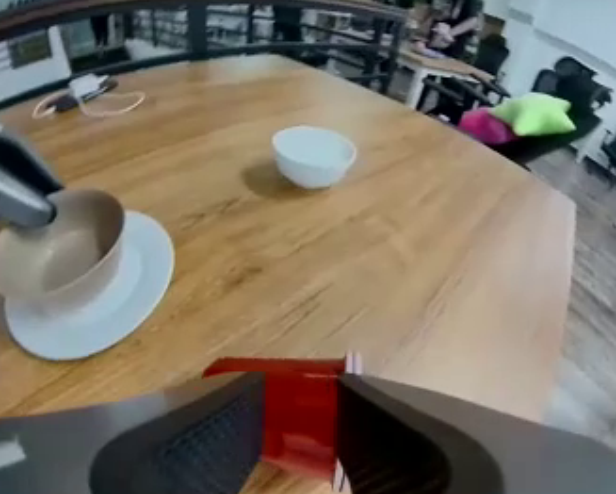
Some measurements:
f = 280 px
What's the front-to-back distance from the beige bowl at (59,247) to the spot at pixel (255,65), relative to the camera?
535 millimetres
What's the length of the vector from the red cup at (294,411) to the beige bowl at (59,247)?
249 millimetres
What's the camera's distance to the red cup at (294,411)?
110 millimetres
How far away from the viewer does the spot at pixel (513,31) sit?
3101 millimetres
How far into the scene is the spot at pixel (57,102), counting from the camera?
428 millimetres
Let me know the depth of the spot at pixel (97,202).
208 millimetres
